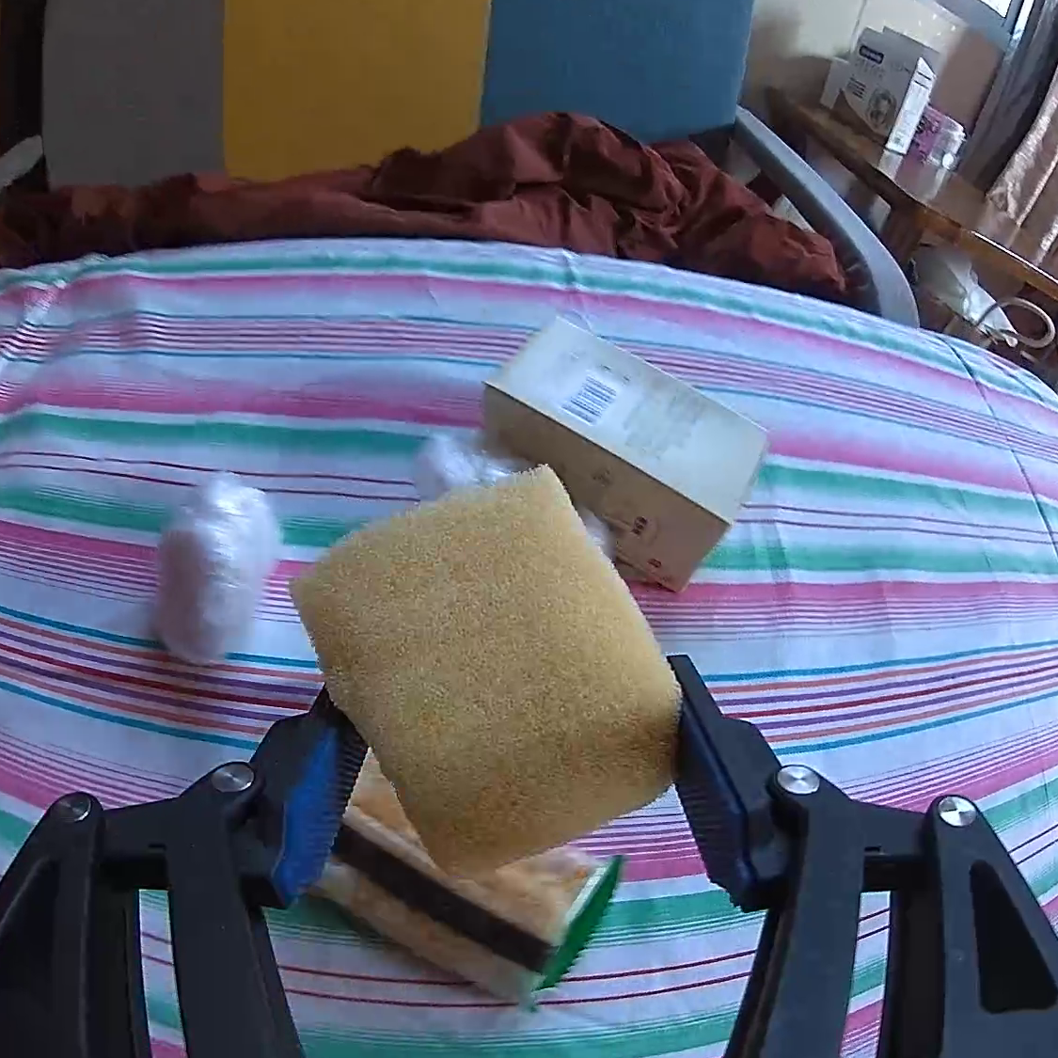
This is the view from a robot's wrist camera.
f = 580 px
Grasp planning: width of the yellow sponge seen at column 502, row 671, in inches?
2.0 inches
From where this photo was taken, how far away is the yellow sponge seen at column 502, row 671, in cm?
9.1 centimeters
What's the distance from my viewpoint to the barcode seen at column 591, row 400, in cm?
19.8 centimeters
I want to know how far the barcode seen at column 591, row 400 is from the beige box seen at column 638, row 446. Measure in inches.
1.0 inches
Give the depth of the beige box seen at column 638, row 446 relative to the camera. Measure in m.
0.188 meters
